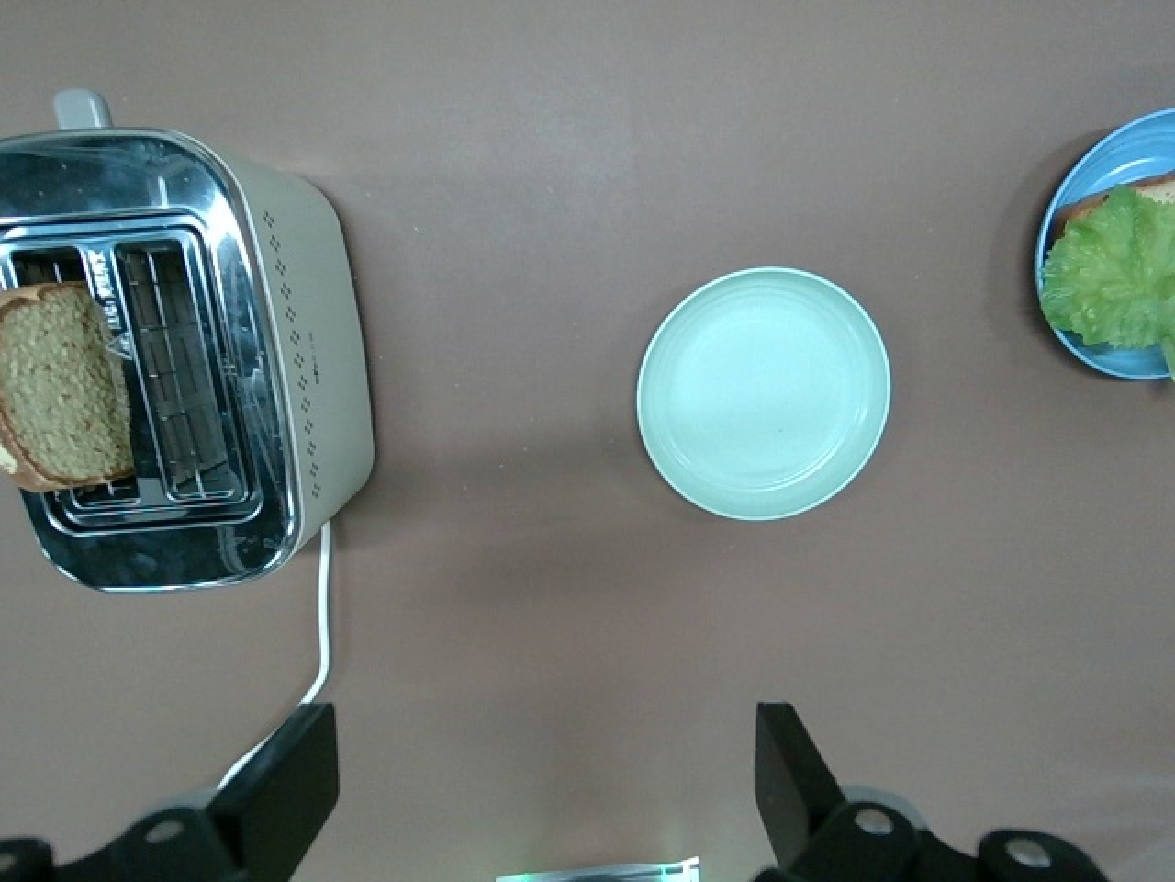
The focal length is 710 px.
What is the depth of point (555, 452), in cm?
58.0
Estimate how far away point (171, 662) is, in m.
0.610
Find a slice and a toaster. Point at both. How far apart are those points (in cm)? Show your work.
Slice: at (65, 386), depth ≈ 36.8 cm
Toaster: at (303, 351), depth ≈ 42.0 cm
Difference in the image plane ≈ 10.7 cm
Depth difference = 42.0 − 36.8 = 5.2 cm
Total distance = √(difference in the image plane² + depth difference²) = √(10.7² + 5.2²) = 11.9 cm
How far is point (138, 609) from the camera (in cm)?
59.8
